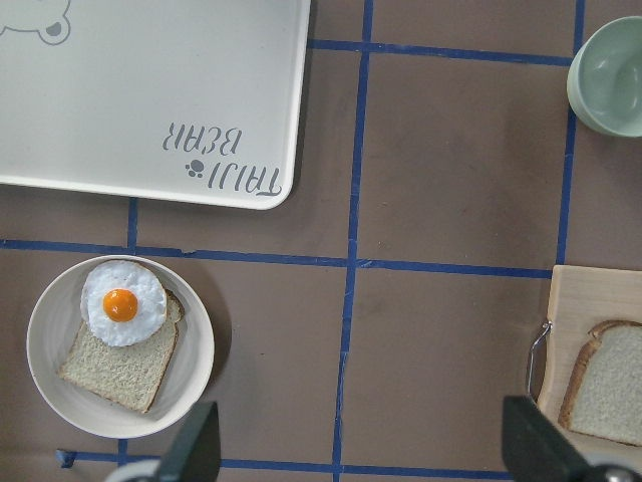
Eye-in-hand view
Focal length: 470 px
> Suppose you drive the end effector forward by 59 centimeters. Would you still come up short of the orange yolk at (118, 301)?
No.
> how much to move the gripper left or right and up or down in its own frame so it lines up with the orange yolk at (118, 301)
Left: 22.3 centimeters; down: 4.0 centimeters.
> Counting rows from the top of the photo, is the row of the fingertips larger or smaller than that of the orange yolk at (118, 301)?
Larger.
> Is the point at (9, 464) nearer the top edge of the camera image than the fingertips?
No.
